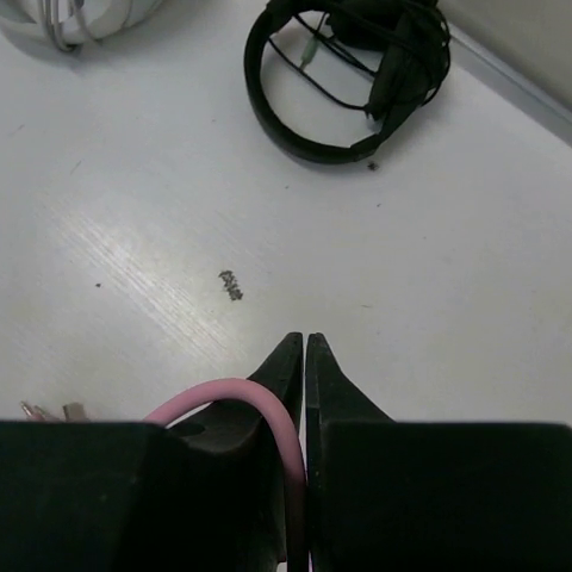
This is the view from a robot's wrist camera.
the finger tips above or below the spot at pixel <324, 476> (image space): above
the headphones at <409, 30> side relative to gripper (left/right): right
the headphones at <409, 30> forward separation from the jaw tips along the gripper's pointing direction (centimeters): 32.3
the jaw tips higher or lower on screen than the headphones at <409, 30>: lower
